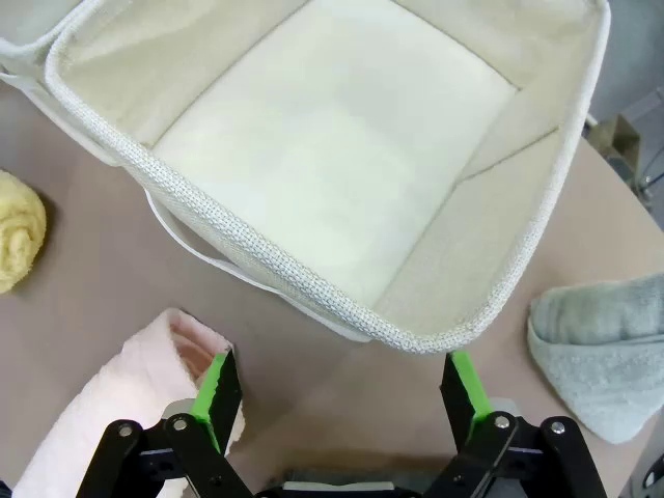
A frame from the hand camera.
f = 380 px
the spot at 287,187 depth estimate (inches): 10.3
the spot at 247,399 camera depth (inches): 9.3
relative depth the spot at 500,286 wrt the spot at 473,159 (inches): -6.2
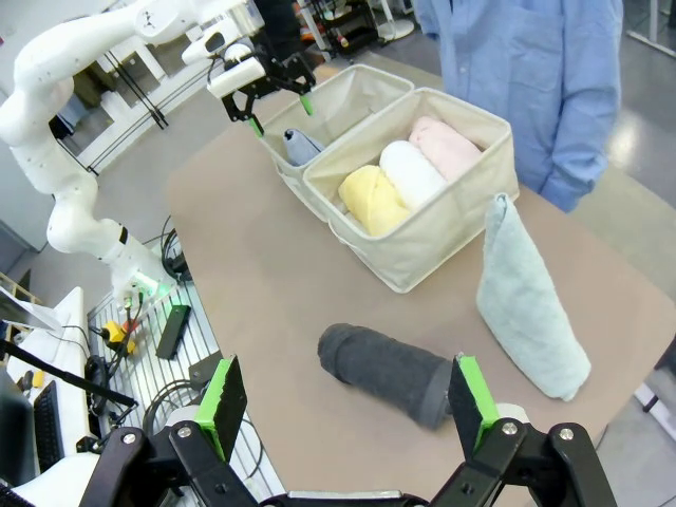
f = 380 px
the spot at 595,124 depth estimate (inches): 21.1
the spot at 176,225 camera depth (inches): 36.5
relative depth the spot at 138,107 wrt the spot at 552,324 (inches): 128.6
